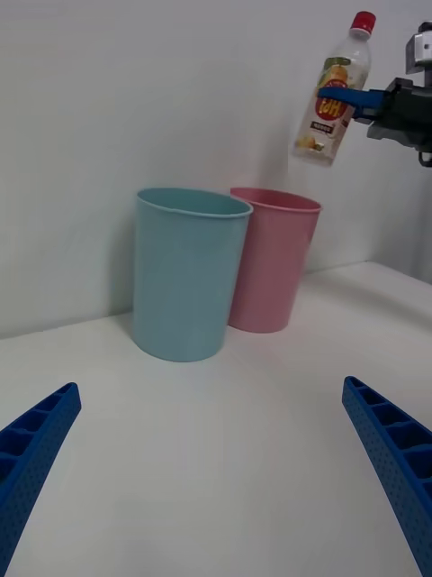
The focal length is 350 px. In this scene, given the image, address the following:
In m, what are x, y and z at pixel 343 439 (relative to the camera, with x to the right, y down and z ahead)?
(0.142, 0.164, 0.387)

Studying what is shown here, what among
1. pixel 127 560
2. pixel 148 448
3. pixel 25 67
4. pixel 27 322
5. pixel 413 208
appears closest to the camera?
pixel 127 560

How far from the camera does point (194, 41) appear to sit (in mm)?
512

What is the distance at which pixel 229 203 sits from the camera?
1.775 feet

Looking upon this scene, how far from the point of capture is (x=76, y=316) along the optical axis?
547 mm

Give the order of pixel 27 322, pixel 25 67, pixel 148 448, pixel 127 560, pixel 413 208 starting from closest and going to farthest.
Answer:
pixel 127 560
pixel 148 448
pixel 25 67
pixel 27 322
pixel 413 208

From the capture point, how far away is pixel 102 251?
53.8cm

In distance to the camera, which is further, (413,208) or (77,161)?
(413,208)

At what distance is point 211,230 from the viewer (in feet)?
1.371

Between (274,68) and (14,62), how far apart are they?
40.6 centimetres

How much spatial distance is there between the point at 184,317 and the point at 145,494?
0.213 meters

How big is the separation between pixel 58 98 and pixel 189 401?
406 mm

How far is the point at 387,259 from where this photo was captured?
1091 mm

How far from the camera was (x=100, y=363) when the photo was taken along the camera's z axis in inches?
18.15

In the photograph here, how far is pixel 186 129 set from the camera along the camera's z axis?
54.8 cm

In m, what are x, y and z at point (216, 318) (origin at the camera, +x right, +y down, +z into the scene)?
(0.002, 0.039, 0.483)

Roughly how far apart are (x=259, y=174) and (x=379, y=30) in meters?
0.423

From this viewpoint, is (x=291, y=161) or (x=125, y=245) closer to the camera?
(x=125, y=245)

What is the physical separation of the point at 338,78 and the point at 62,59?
360 mm

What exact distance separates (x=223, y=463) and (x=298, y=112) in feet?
2.026

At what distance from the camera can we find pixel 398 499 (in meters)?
0.097

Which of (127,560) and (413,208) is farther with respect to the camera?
(413,208)

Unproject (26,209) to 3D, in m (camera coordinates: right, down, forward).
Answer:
(-0.245, -0.105, 0.457)
